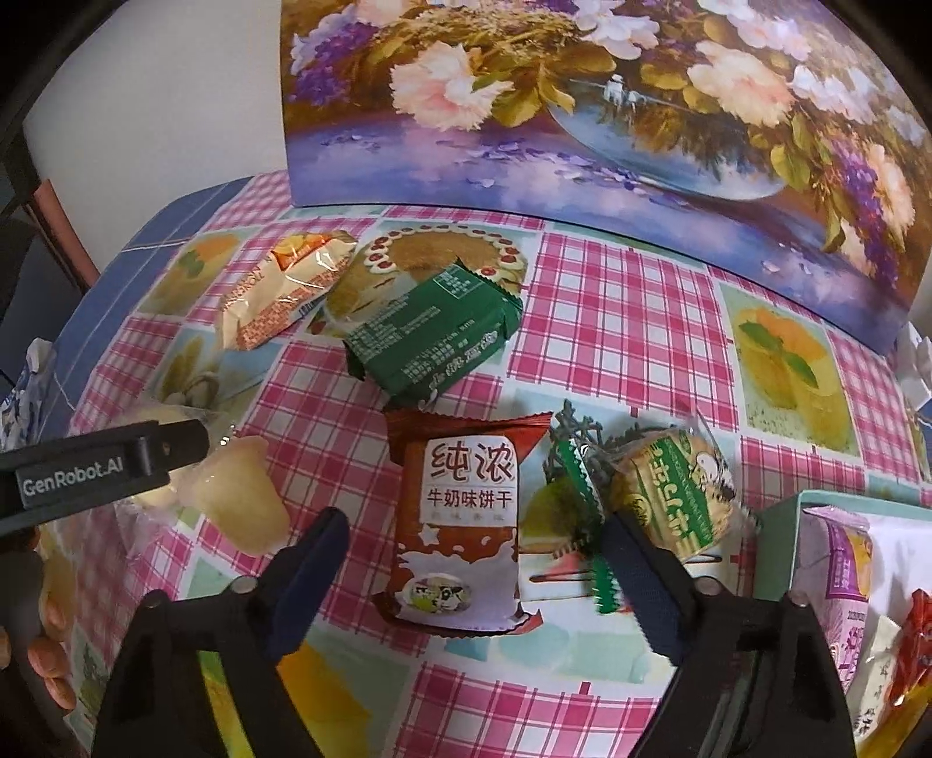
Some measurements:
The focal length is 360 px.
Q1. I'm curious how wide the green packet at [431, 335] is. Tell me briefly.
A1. For the green packet at [431, 335], the width is 4.6 centimeters.

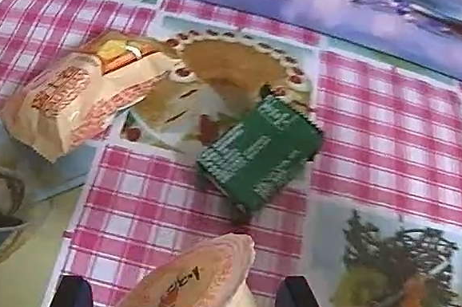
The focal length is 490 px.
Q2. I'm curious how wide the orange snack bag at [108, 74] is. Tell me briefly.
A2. For the orange snack bag at [108, 74], the width is 4.6 centimeters.

